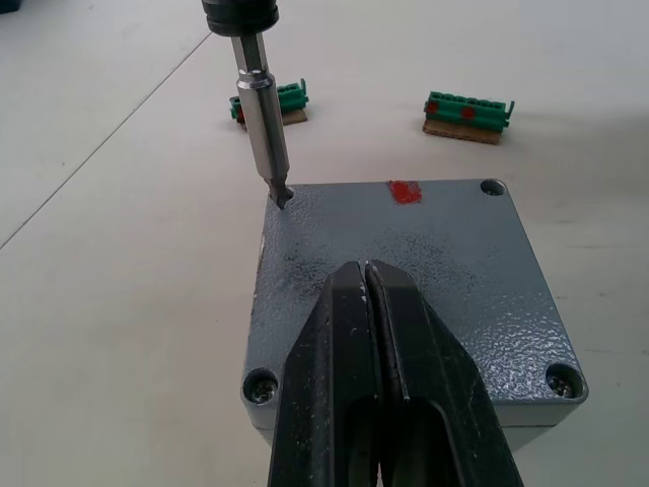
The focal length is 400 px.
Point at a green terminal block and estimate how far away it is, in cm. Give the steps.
Position in the image: (481, 114)
Endpoints: (424, 107), (509, 117)
Size in the image = sqrt((509 - 424)**2 + (117 - 107)**2) = 86 px
True size ~ 4.7 cm
Depth = focal length * true size / size in the image = 400 * 4.7 / 86 = 21.9 cm
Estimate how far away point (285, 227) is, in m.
0.118
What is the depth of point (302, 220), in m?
0.120
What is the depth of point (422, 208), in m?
0.122
